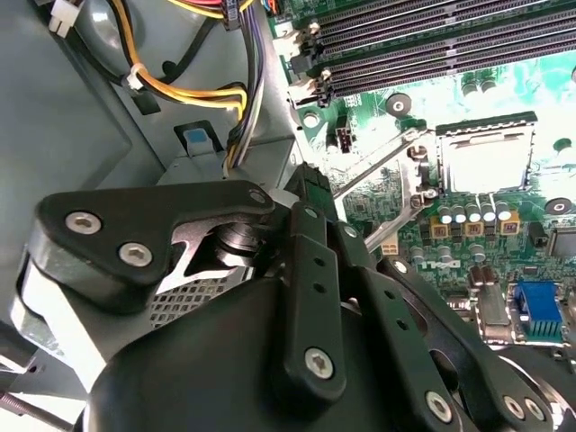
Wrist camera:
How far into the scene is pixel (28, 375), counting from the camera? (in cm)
13.3 cm
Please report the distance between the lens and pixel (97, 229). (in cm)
7.3 cm
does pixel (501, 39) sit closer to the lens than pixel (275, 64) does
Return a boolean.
True
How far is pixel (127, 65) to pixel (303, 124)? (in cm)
10.4 cm
